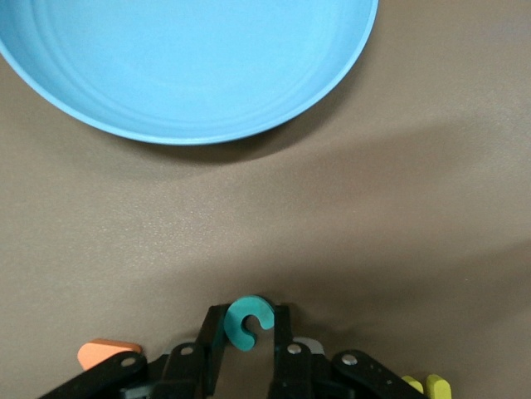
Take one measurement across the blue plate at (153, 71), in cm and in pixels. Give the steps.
Real size ≈ 15.0 cm
Edge pixels: (17, 72), (347, 72)
Apparent size = 347 − 17 = 330 px
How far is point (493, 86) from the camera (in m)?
0.190
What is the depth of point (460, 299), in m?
0.169
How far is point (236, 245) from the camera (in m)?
0.165
